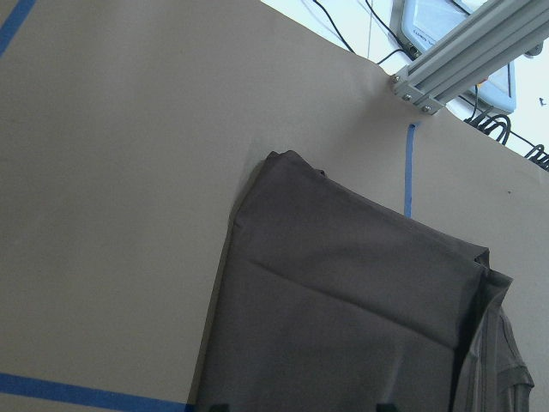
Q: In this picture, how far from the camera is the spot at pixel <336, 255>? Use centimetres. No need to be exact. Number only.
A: 37
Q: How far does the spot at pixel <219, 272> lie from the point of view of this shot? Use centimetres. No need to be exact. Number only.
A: 31
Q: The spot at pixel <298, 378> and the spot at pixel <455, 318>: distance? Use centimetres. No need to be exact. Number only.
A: 20
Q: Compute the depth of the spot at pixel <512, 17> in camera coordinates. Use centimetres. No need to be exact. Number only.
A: 38
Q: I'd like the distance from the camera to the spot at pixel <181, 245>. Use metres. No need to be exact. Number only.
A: 0.31
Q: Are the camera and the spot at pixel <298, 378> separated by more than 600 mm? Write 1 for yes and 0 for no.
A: 0
